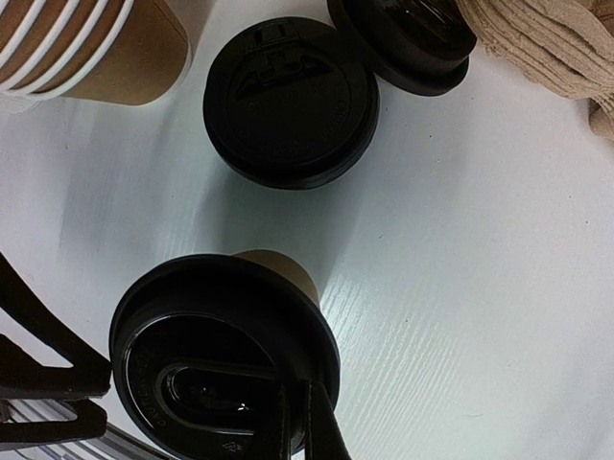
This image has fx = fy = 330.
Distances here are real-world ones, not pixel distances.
**How far is it from the point at <356, 75> over to the point at <380, 122>?**
about 0.047 m

**How far is it from the point at <191, 425> over to the point at <464, 310>?**
about 0.171 m

**How far is it from the point at <355, 367> over to the point at <489, 113>?**
about 0.184 m

**From where this photo was taken, how far away is the point at <464, 310>?**
about 0.189 m

**Identify the one closer to the camera: the point at <489, 113> or the point at <355, 367>.**
the point at <489, 113>

**What distance is the point at <191, 425> from the camera at?**
about 0.097 m

